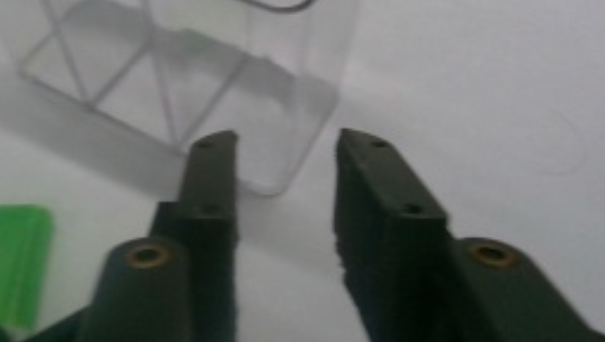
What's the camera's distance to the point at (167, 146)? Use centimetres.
I'd estimate 19.3cm.
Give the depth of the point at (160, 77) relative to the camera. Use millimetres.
It's about 159mm away.
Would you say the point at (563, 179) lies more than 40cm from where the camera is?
no
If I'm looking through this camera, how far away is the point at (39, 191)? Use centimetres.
It's roughly 17.8cm from the lens.
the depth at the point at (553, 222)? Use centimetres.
19.1cm, roughly.
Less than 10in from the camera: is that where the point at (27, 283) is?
yes
